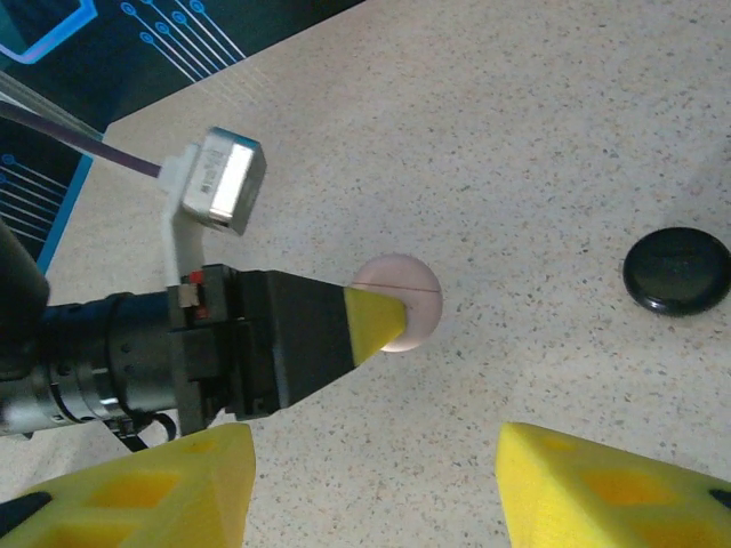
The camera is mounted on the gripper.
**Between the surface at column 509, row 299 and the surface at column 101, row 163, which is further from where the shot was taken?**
surface at column 101, row 163

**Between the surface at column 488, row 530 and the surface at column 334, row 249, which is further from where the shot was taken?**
surface at column 334, row 249

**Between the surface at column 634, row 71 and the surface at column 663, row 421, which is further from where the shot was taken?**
surface at column 634, row 71

